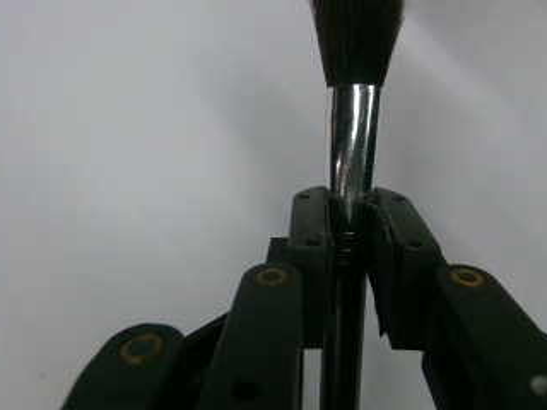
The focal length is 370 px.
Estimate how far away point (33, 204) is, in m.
0.148
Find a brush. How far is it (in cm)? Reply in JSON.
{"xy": [358, 23], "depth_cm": 7.8}
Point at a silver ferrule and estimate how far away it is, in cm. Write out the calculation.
Position in the image: (354, 98)
Edge pixels: (354, 84), (354, 210)
Size in pixels = 210 - 84 = 126 px
True size ≈ 2.8 cm
Depth = focal length * true size / size in pixels = 370 * 2.8 / 126 = 8.2 cm
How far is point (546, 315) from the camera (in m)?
0.143
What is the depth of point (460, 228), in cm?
14.6
